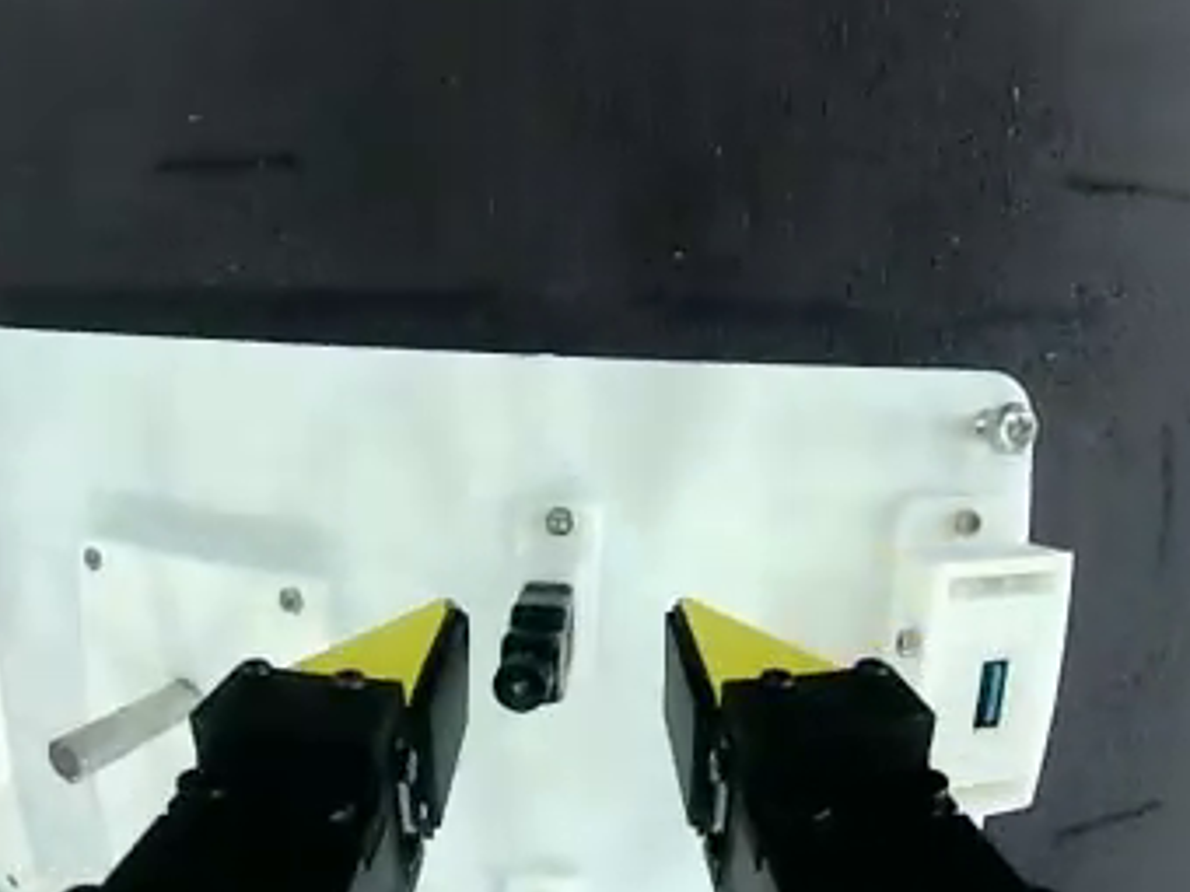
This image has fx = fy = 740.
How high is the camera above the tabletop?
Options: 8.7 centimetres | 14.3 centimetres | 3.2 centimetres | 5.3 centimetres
14.3 centimetres
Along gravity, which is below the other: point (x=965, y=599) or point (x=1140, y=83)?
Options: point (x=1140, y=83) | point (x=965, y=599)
point (x=1140, y=83)
